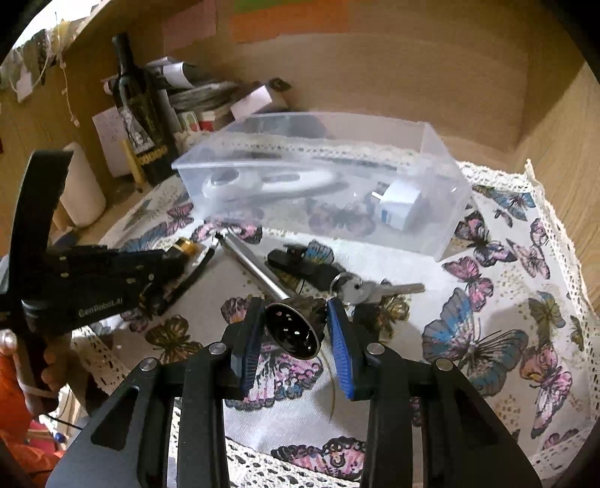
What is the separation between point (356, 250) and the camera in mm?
193

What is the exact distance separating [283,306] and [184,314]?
102mm

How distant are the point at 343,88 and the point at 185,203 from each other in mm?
305

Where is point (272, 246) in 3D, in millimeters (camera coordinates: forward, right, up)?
(205, -20, 2)

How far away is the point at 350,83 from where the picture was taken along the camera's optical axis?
0.300m

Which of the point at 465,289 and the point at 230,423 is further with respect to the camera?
the point at 465,289

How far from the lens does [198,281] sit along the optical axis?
0.614 feet

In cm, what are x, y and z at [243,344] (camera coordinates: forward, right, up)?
(8.2, -1.9, -3.6)

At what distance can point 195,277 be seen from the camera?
190mm

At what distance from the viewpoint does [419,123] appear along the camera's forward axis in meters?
0.225

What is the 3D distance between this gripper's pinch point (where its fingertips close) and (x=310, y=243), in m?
0.087

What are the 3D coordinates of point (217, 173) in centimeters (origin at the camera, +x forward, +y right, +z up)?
(18.5, -6.7, 6.6)

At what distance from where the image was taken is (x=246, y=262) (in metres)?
0.185

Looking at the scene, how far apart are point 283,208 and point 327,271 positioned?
2.65 inches

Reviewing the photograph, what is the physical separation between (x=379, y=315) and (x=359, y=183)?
3.71 inches

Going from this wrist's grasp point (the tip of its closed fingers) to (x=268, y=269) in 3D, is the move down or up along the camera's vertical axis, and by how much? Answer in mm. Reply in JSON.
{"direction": "up", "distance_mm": 21}

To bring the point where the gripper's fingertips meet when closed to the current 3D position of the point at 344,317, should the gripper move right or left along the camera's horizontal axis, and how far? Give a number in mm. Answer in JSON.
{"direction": "right", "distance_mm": 21}

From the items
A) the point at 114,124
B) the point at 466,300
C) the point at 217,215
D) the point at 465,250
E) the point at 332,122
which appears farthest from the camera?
the point at 114,124

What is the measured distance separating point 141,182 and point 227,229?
0.289m

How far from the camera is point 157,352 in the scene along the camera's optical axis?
0.463 feet

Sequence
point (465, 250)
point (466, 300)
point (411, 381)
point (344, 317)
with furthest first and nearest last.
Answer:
point (465, 250) → point (466, 300) → point (344, 317) → point (411, 381)

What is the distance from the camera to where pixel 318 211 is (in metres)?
0.187

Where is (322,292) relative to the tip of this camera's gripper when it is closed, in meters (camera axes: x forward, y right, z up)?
(0.040, 0.020, 0.004)

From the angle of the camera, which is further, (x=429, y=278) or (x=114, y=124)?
(x=114, y=124)

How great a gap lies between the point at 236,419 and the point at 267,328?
0.215 feet

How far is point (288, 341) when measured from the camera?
11.5 centimetres

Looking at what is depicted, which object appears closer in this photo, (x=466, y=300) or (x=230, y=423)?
(x=230, y=423)
